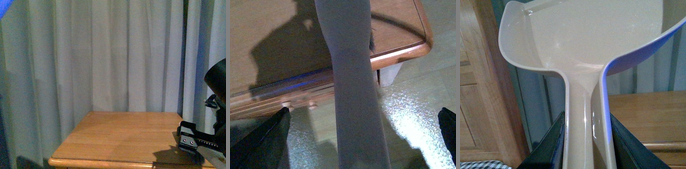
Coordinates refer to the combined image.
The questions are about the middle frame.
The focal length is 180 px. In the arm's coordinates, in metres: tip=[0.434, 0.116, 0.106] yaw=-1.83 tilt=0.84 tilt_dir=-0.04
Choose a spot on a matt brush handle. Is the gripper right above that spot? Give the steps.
Matt brush handle: at (348, 76)
Going straight down, the gripper lands at: (362, 114)
Gap right in the image ≈ -0.008 m
Gap up in the image ≈ 0.021 m
Image right, in the arm's axes = (cos(yaw), sin(yaw)) = (cos(-1.83), sin(-1.83)) = (-0.256, -0.967)
Image up, in the arm's axes = (-sin(yaw), cos(yaw)) = (0.967, -0.256)
Move = gap right × image right + gap up × image up = -0.008 × (-0.256, -0.967) + 0.021 × (0.967, -0.256) = (0.022, 0.002) m
Goal = tip + move = (0.434, 0.116) + (0.022, 0.002) = (0.456, 0.118) m
Distance to move = √(0.022² + 0.002²) = 0.022 m
Lined up (within 0.02 m)? 0.022 ≥ 0.02, so no
